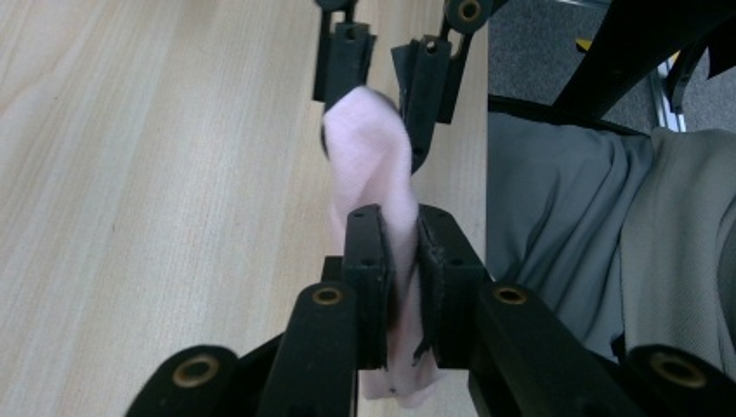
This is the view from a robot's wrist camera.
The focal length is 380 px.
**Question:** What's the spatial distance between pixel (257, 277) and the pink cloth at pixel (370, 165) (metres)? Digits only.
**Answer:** 0.118

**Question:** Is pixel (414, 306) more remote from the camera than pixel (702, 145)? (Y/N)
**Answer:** N

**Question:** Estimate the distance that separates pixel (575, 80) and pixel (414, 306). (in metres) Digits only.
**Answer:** 0.453

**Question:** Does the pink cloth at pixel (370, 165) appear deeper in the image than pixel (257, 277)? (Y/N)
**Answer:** N

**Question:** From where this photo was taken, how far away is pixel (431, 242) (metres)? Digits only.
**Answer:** 0.085

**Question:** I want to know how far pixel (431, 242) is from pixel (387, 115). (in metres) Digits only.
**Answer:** 0.030

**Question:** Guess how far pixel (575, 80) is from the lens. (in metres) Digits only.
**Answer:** 0.440

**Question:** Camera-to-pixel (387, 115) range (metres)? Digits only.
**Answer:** 0.086

